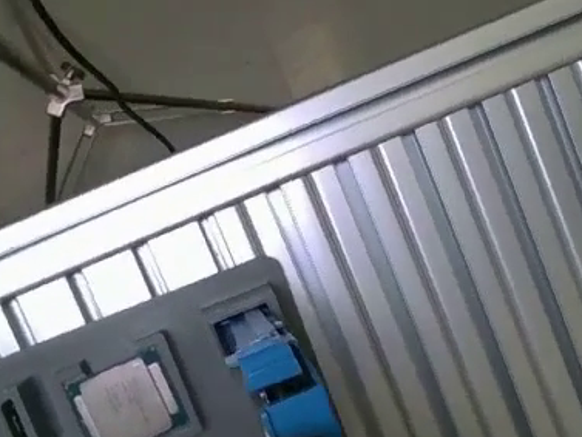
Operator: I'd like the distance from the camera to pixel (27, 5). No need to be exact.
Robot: 46 inches
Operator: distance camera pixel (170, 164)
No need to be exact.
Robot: 13 inches
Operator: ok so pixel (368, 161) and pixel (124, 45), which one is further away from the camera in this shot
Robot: pixel (124, 45)
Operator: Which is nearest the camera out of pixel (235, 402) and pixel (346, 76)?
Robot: pixel (235, 402)
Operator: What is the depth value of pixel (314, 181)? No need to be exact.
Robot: 14 inches
